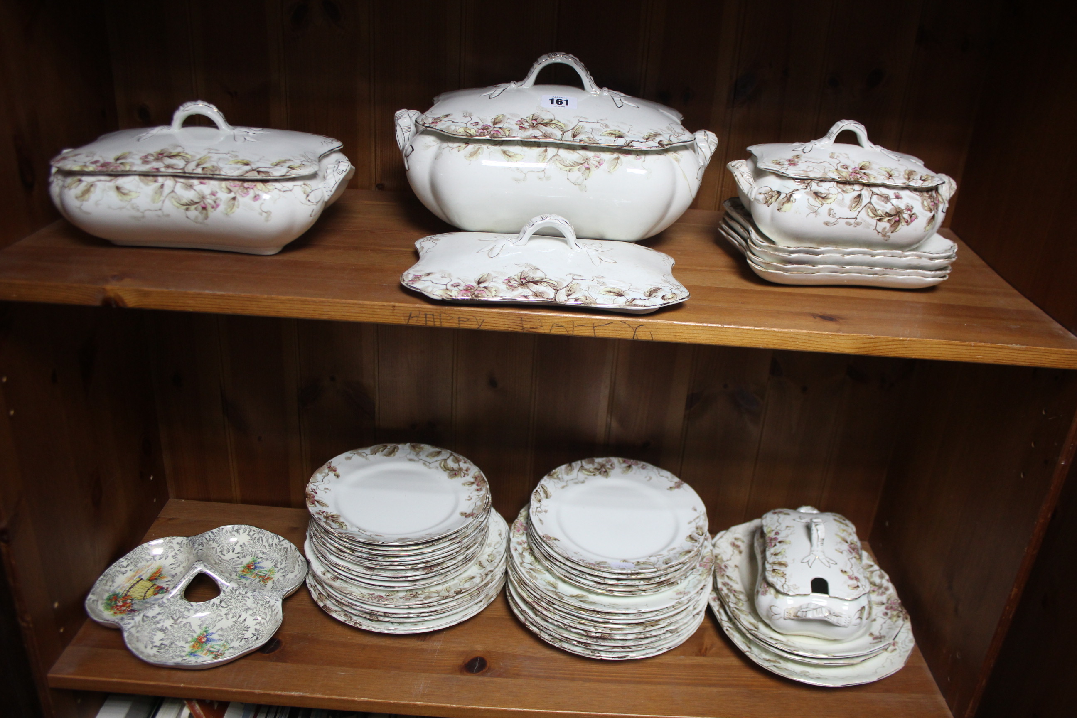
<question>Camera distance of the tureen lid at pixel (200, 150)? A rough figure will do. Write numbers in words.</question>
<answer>One hundred ten centimetres</answer>
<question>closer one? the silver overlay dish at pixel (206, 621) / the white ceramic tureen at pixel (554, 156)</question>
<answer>The white ceramic tureen</answer>
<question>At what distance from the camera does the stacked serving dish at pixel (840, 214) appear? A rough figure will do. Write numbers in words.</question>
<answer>One hundred eight centimetres</answer>
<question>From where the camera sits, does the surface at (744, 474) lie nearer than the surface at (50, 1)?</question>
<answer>Nope</answer>
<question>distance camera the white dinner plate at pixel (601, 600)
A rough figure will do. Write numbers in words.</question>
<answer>One hundred twenty-six centimetres</answer>
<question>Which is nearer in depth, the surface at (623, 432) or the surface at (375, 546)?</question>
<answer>The surface at (375, 546)</answer>
